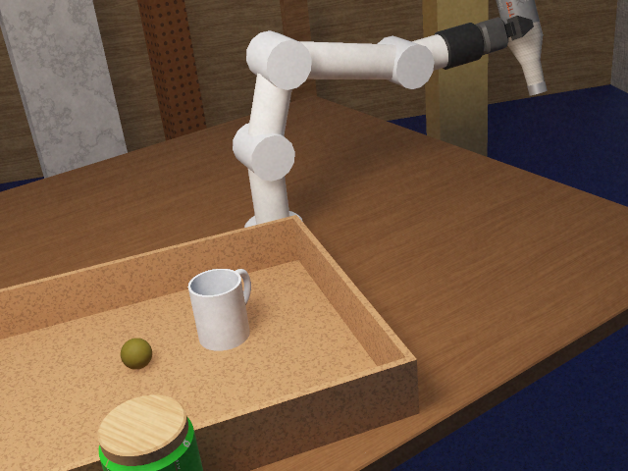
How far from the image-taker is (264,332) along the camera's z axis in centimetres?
102.1

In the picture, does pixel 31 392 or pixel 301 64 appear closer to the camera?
pixel 31 392

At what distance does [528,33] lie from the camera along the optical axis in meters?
1.281

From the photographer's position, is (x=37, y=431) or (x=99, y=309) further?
(x=99, y=309)

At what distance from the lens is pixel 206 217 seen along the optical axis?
1.356 m

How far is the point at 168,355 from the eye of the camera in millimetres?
996

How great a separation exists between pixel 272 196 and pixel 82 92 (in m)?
1.796

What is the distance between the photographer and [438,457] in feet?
6.066

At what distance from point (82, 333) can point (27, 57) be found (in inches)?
71.85

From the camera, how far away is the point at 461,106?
3029 millimetres

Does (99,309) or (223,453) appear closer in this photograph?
(223,453)

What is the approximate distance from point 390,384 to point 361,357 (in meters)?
0.131

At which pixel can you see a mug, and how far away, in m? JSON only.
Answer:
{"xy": [221, 310], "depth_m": 0.966}

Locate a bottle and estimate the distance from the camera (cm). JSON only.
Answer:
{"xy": [526, 43], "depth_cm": 128.6}

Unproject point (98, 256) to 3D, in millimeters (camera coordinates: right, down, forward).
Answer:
(-355, 35, 1266)

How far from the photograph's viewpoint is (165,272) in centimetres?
111.4

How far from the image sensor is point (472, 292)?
106.0cm

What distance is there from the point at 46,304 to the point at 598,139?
2.948 m

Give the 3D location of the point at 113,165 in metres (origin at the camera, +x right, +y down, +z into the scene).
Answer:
(-0.425, -0.149, 1.626)
